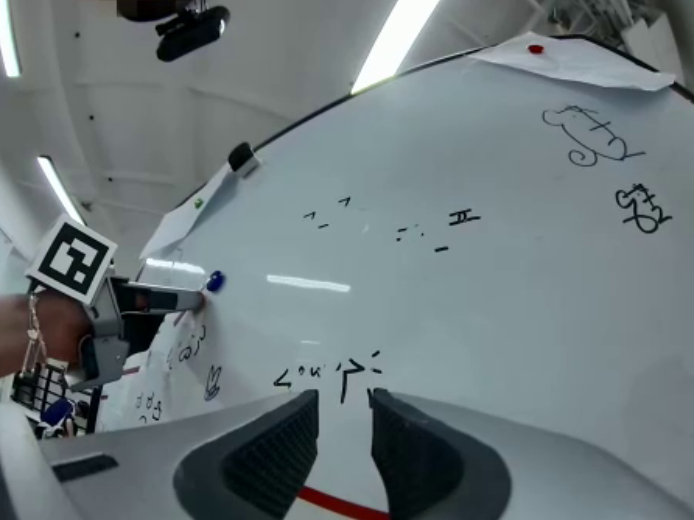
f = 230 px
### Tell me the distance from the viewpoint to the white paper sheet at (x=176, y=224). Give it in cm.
52.3 centimetres

